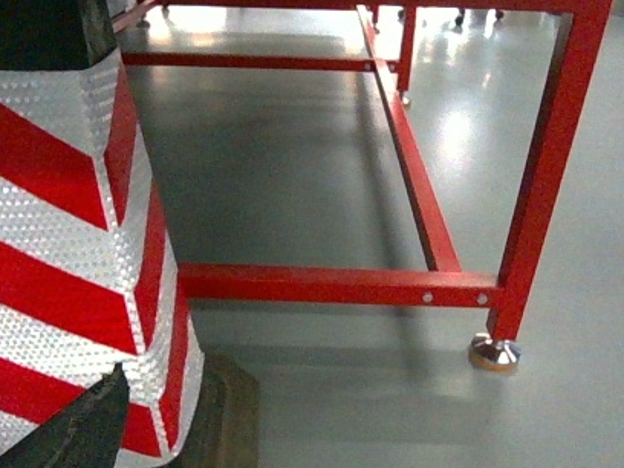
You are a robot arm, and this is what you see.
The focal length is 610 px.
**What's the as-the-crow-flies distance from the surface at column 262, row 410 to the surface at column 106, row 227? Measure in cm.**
approx. 42.7 centimetres

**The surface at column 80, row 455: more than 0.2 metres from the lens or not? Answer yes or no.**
no

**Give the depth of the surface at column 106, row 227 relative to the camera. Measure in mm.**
approx. 535 millimetres

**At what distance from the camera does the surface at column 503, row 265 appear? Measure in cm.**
approx. 90.7 centimetres

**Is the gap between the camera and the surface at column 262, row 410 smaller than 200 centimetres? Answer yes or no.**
yes

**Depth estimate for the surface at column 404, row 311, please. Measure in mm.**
approx. 1077 millimetres

